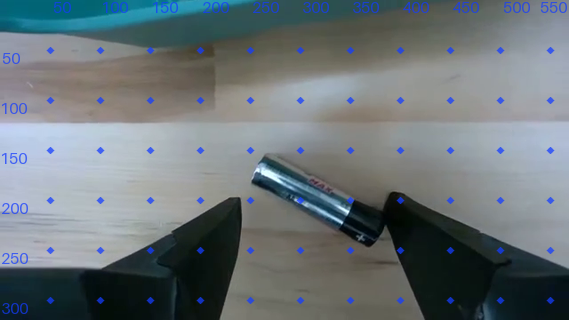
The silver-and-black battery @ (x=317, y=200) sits 1 cm from the gripper's fingertips.
